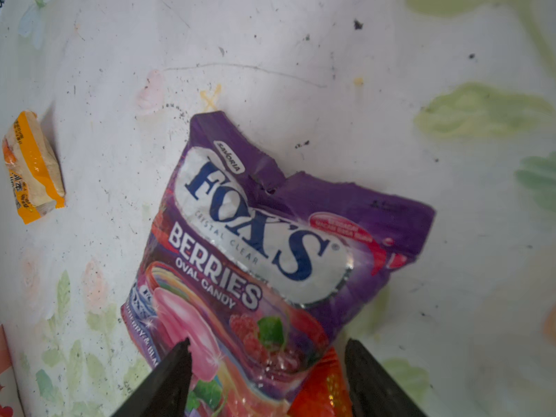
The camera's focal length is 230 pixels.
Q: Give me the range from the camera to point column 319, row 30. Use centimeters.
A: About 13.2 centimeters from the camera.
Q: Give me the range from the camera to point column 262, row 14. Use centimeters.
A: About 14.8 centimeters from the camera.
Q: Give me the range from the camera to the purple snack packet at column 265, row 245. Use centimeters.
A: About 9.2 centimeters from the camera.
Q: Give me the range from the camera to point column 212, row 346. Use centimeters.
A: About 11.1 centimeters from the camera.
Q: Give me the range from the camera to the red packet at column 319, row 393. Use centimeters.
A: About 10.8 centimeters from the camera.
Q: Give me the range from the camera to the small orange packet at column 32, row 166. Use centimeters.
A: About 23.3 centimeters from the camera.
